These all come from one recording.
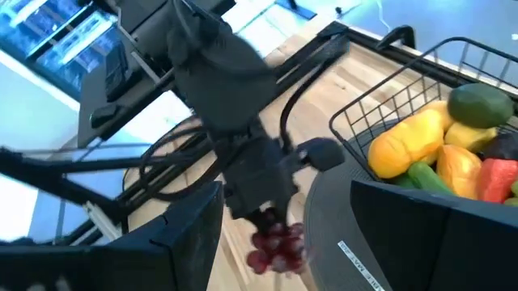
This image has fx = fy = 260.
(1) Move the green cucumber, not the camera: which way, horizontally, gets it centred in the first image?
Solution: left
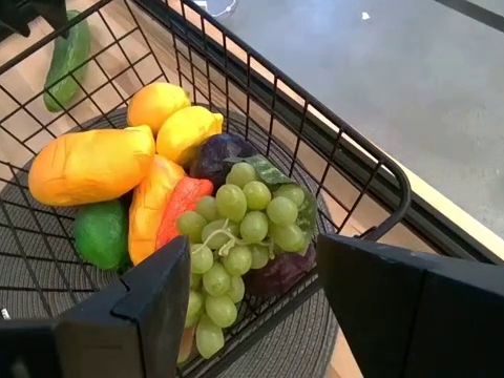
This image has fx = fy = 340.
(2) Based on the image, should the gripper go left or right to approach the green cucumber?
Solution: left
